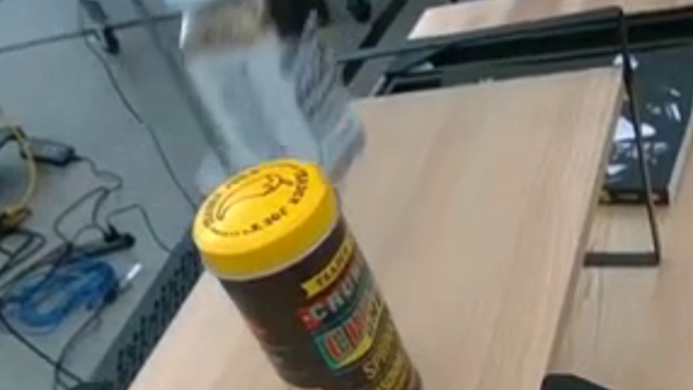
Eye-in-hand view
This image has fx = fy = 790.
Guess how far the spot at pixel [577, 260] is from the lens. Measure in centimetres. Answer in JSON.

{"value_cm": 34.8}

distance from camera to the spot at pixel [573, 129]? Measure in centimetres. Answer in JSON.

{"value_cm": 41.4}

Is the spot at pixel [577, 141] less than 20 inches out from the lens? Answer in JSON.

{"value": true}

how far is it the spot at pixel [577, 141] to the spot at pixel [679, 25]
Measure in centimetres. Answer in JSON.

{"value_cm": 35.3}

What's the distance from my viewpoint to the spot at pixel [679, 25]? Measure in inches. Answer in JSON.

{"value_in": 27.5}

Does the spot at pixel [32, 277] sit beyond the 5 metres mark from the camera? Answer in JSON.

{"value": false}

